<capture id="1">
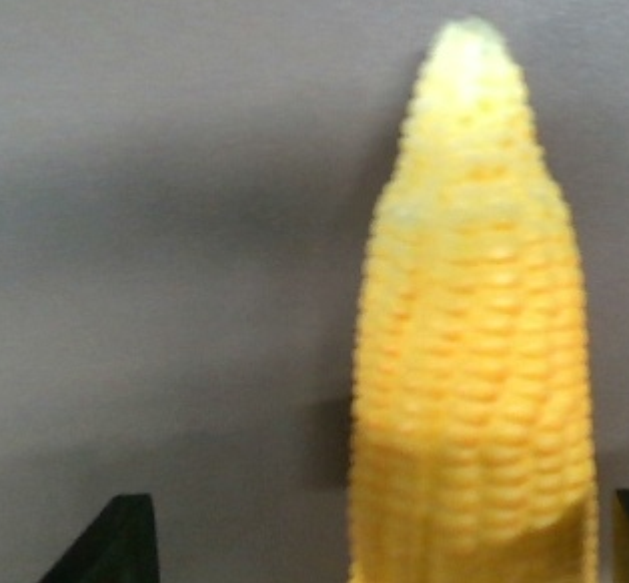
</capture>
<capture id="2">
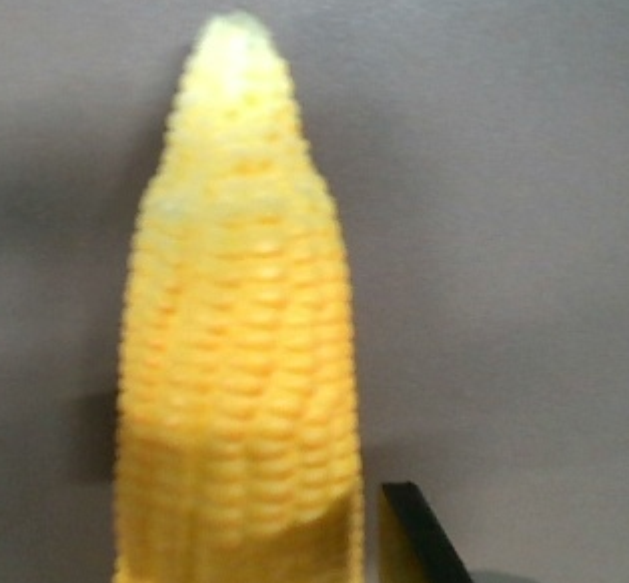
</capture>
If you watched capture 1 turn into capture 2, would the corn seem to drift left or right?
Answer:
left
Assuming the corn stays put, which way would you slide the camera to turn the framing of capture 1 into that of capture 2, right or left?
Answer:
right
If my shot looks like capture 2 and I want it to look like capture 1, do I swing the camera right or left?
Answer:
left
